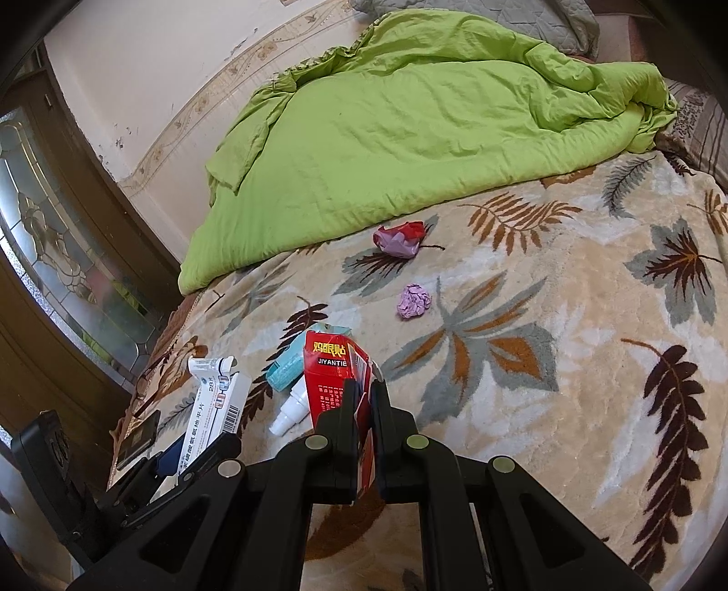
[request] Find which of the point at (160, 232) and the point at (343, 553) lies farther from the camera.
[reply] My answer is the point at (160, 232).
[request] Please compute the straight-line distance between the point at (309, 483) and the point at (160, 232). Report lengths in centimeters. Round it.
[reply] Approximately 127 centimeters.
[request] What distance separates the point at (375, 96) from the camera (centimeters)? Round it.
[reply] The point at (375, 96) sits about 44 centimeters away.
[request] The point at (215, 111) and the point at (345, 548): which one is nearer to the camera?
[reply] The nearer one is the point at (345, 548).
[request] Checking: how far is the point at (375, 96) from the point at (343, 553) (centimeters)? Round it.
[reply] 67 centimeters or so.
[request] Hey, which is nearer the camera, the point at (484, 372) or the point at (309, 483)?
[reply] The point at (309, 483) is in front.
